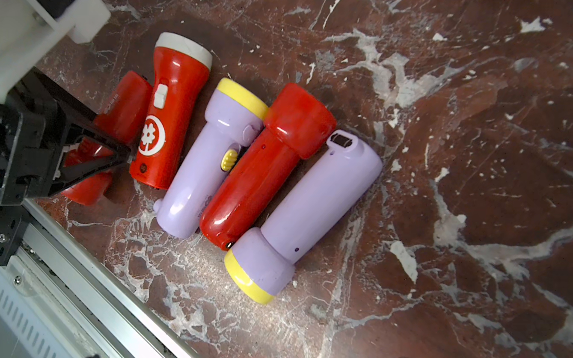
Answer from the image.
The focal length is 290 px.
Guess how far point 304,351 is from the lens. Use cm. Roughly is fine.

around 21 cm

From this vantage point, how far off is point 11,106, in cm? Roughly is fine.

around 16 cm

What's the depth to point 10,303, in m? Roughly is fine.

around 0.28 m

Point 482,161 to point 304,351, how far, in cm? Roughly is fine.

around 17 cm

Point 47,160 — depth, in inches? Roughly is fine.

around 7 in

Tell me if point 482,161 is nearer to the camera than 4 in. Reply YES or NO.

NO

